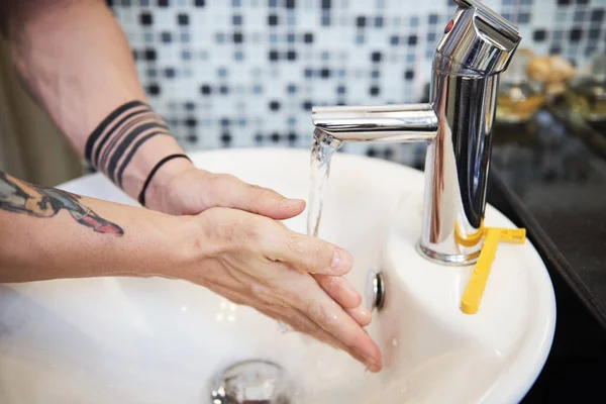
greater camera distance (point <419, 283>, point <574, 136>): Point <574, 136>
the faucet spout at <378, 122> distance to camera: 70.4 cm
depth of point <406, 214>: 83.4 cm
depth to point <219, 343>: 84.3 cm
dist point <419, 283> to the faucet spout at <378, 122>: 13.2 cm
